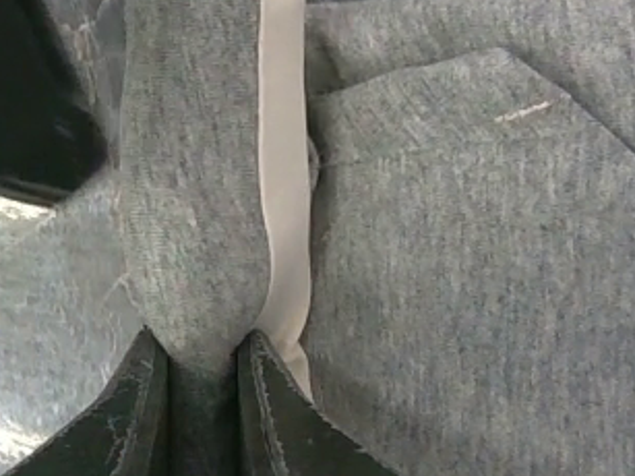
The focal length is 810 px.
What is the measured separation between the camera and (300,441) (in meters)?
0.097

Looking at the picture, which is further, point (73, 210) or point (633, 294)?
point (73, 210)

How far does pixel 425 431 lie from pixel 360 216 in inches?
1.52

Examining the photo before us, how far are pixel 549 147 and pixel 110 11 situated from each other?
8.9 centimetres

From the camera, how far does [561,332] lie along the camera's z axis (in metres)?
0.133

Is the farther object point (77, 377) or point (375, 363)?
point (77, 377)

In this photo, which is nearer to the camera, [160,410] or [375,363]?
[160,410]

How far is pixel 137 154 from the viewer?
0.445 feet

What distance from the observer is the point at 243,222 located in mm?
139

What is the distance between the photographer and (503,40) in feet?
0.436

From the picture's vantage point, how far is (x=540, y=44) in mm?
131

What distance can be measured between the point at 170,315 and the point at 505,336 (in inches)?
2.17

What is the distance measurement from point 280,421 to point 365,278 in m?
0.044

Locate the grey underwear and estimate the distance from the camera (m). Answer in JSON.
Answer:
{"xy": [532, 270], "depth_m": 0.133}

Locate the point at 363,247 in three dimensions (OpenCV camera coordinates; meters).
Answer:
(0.008, 0.002, 0.142)

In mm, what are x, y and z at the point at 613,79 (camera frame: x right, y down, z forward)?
(44, -24, 127)

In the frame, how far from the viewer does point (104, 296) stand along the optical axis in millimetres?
170

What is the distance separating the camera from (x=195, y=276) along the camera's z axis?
0.449 feet
